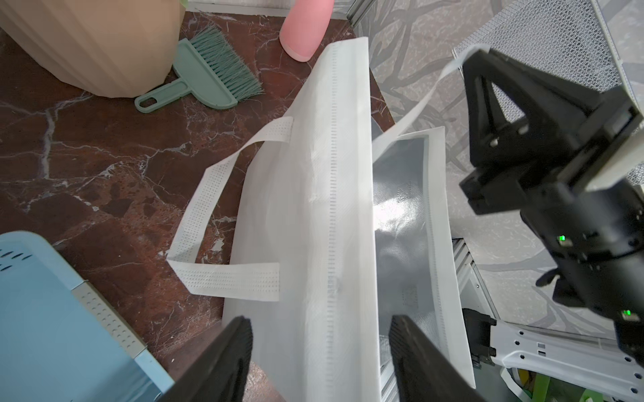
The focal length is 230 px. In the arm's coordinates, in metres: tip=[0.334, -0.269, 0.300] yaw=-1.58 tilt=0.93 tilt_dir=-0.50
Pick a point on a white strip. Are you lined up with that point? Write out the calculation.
White strip: at (242, 281)
Where the gripper would land if it went straight down: (215, 294)
Gap right in the image: about -0.009 m, ignoring height (the point only appears right of the landing spot because of the viewpoint)
Gap up in the image: about 0.018 m
Image right, in the arm's axes = (cos(yaw), sin(yaw)) = (cos(-1.58), sin(-1.58)) = (-0.009, -1.000)
Image up, in the arm's axes = (-sin(yaw), cos(yaw)) = (1.000, -0.009)
Move = gap right * image right + gap up * image up = -0.009 * (-0.009, -1.000) + 0.018 * (1.000, -0.009) = (0.018, 0.009) m
New position = tip + move = (0.334, -0.269) + (0.018, 0.009) = (0.352, -0.260) m
Distance to move = sqrt(0.018^2 + 0.009^2) = 0.02012 m
Lined up (within 0.02 m)? 0.02012 >= 0.02, so no
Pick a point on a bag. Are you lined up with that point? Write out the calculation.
Bag: at (298, 278)
Where the gripper would land if it went straight down: (215, 294)
Gap right in the image: about 0.011 m
Gap up in the image: about 0.019 m
Image right, in the arm's axes = (cos(yaw), sin(yaw)) = (cos(-1.58), sin(-1.58)) = (-0.009, -1.000)
Image up, in the arm's axes = (-sin(yaw), cos(yaw)) = (1.000, -0.009)
Move = gap right * image right + gap up * image up = 0.011 * (-0.009, -1.000) + 0.019 * (1.000, -0.009) = (0.019, -0.011) m
New position = tip + move = (0.334, -0.269) + (0.019, -0.011) = (0.353, -0.280) m
Distance to move = sqrt(0.019^2 + (-0.011)^2) = 0.022 m
Lined up (within 0.02 m)? 0.022 >= 0.02, so no
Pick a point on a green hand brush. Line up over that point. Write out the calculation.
Green hand brush: at (213, 73)
Where the gripper would land if it went straight down: (215, 294)
Gap right in the image: about -0.050 m
Gap up in the image: about 0.335 m
Image right, in the arm's axes = (cos(yaw), sin(yaw)) = (cos(-1.58), sin(-1.58)) = (-0.009, -1.000)
Image up, in the arm's axes = (-sin(yaw), cos(yaw)) = (1.000, -0.009)
Move = gap right * image right + gap up * image up = -0.050 * (-0.009, -1.000) + 0.335 * (1.000, -0.009) = (0.335, 0.047) m
New position = tip + move = (0.334, -0.269) + (0.335, 0.047) = (0.669, -0.222) m
Distance to move = sqrt(0.335^2 + 0.047^2) = 0.338 m
Already lined up (within 0.02 m)? 0.338 >= 0.02, so no
